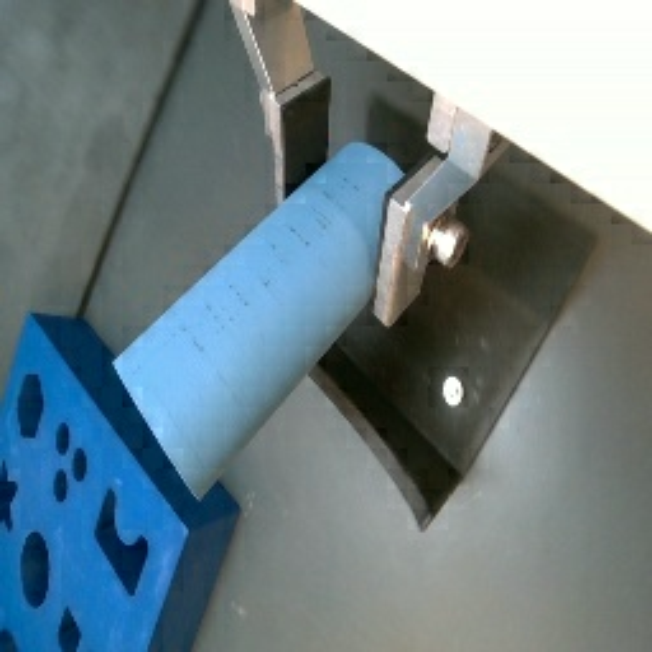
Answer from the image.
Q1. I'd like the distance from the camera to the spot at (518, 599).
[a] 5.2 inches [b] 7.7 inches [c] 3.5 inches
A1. [b]

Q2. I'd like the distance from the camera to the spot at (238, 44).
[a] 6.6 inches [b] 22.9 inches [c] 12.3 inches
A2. [c]

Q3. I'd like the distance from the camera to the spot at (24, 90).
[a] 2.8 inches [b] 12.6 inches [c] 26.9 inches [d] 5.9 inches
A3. [b]

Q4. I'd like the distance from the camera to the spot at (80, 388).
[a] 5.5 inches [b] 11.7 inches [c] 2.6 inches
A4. [b]

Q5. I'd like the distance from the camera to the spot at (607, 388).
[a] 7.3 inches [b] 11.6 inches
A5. [a]

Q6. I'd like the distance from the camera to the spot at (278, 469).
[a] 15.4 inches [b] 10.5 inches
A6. [b]

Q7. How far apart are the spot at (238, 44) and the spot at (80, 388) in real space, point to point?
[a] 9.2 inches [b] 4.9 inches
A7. [a]

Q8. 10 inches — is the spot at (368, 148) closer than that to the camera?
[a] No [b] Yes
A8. [b]

